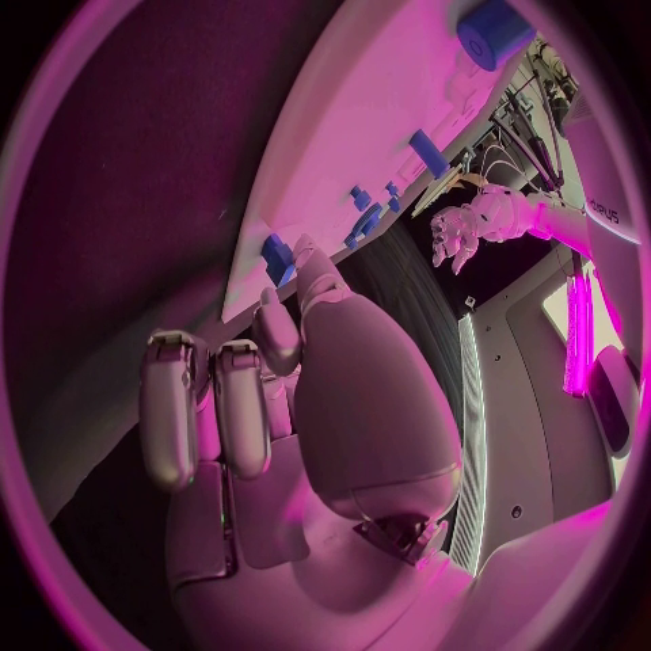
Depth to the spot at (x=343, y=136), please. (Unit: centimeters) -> Roughly 6.9 cm
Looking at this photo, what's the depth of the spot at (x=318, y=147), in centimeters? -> Roughly 6.5 cm
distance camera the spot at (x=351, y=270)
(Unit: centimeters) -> Roughly 103.8 cm
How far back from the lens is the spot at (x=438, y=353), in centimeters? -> Roughly 147.7 cm
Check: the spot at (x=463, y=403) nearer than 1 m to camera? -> No
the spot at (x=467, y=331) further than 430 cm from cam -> No
